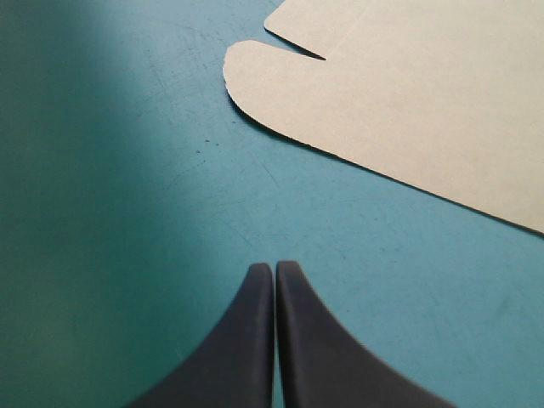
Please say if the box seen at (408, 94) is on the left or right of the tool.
Should be right.
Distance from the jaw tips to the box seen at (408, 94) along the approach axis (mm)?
Looks like 247 millimetres.
